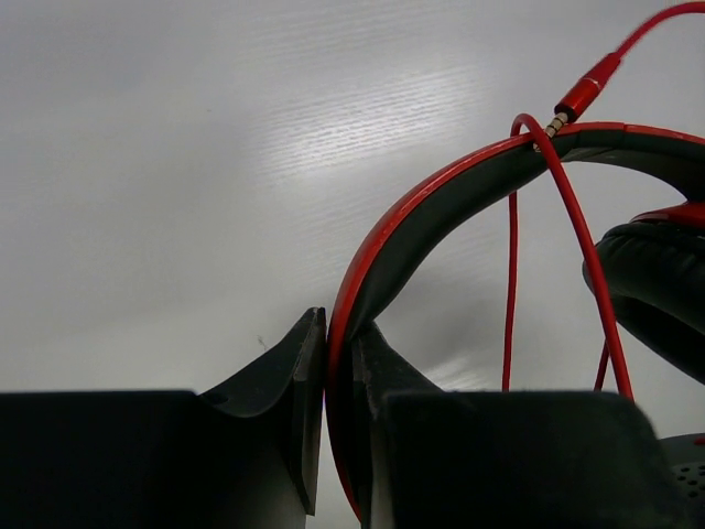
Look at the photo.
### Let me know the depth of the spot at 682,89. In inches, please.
It's 13 inches away.

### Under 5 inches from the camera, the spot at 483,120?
no

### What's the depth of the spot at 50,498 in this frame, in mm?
Approximately 30 millimeters.

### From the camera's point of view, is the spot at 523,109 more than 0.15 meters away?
yes

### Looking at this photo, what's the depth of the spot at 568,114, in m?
Its depth is about 0.12 meters.

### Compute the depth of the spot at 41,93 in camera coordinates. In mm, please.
Around 249 millimeters.

